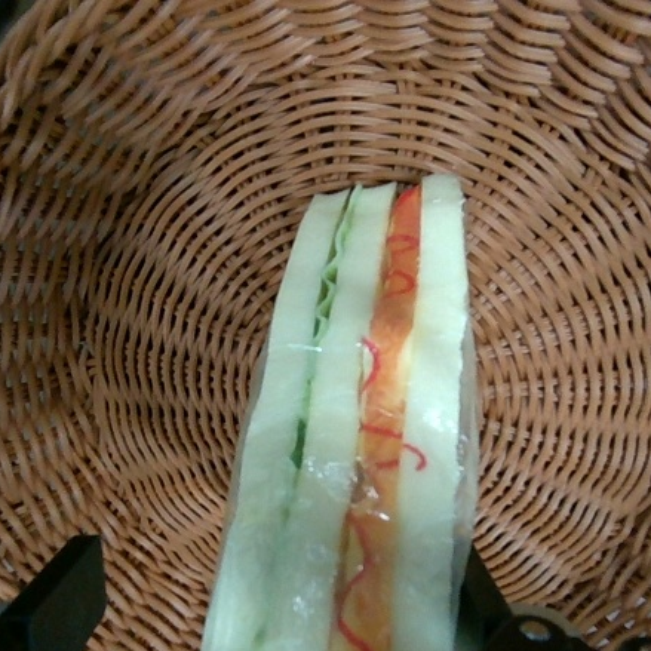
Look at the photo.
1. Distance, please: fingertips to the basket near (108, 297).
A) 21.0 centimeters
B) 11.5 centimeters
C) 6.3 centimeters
B
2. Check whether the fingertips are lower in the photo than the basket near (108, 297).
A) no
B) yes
B
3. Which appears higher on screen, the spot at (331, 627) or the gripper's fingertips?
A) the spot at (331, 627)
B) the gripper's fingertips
B
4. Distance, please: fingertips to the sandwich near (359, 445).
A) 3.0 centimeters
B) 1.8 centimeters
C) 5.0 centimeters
C
